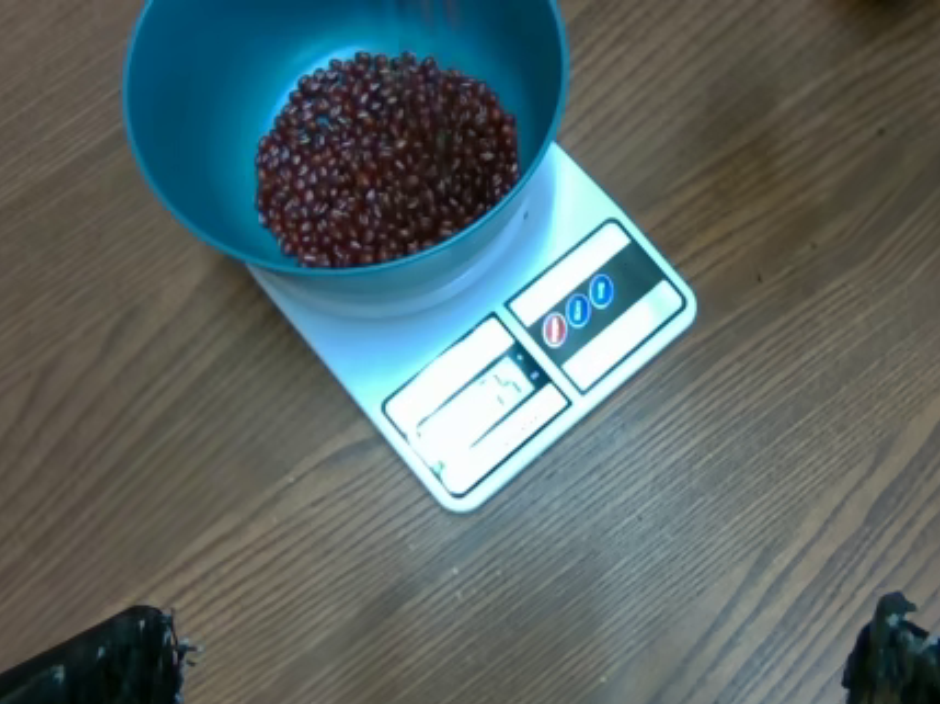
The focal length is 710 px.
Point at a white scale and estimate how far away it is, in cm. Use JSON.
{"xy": [474, 373], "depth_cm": 32.4}
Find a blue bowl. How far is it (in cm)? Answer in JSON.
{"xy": [222, 53], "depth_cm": 30.6}
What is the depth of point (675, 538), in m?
0.326
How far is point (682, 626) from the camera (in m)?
0.318
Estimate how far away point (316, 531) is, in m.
0.330
